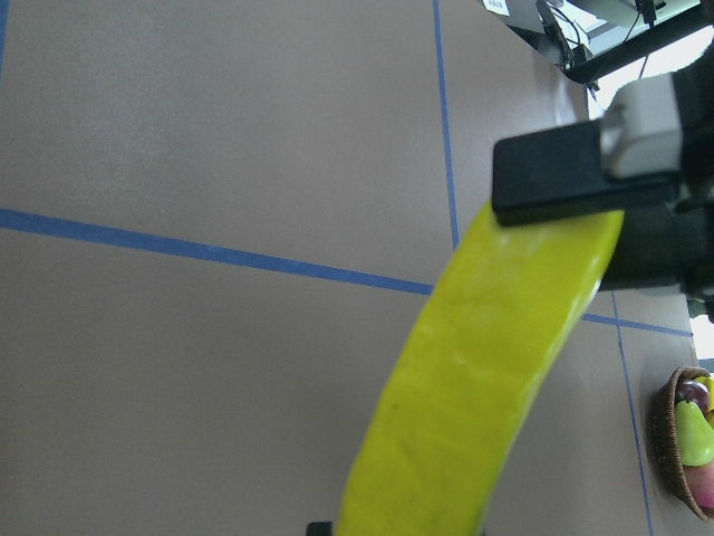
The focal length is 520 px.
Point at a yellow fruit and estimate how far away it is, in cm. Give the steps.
Pixel: (514, 289)
Opposite edges: (408, 339), (533, 400)
Span in pixels = sqrt((533 - 408)^2 + (400 - 339)^2) = 139 px
Real span: about 3.7 cm
Distance from the camera = focal length * real span / span in pixels = 520 * 3.7 / 139 = 13.8 cm
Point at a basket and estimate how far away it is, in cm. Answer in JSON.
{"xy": [665, 447], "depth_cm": 75.8}
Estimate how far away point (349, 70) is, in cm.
46.6
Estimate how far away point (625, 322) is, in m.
0.81
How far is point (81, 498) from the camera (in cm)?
25.5
